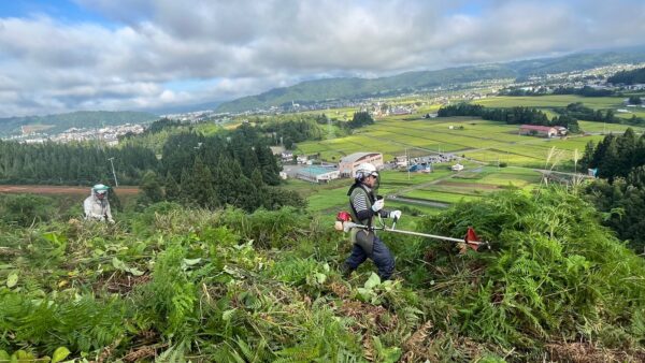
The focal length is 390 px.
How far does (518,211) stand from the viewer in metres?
5.08

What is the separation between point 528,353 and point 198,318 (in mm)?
3231

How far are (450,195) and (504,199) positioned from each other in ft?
127

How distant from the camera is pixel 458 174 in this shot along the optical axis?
175ft

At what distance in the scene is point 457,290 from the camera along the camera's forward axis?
15.5ft

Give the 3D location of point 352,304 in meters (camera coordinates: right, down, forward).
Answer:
(0.31, 1.30, 4.08)

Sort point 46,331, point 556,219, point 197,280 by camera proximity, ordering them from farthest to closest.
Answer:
point 556,219 → point 197,280 → point 46,331

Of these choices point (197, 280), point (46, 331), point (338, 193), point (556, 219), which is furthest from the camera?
point (338, 193)

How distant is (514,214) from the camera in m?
4.94

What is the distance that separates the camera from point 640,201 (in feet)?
80.4

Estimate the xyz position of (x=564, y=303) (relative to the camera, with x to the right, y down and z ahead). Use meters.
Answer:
(2.67, 1.34, 4.27)

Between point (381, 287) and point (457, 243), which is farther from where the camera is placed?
point (457, 243)

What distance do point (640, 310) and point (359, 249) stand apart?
349cm

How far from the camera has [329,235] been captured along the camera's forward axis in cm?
796

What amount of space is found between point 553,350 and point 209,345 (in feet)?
10.9

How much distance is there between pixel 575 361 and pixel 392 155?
66564 mm

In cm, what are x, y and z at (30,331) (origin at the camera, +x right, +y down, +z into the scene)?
(-201, 104, 267)

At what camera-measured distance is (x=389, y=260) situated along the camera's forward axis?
227 inches

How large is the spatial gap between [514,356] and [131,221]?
6.88m

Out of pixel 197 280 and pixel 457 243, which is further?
pixel 457 243

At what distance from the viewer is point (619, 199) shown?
26.7 m

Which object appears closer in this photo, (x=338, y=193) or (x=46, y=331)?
(x=46, y=331)

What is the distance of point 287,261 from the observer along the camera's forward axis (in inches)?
214
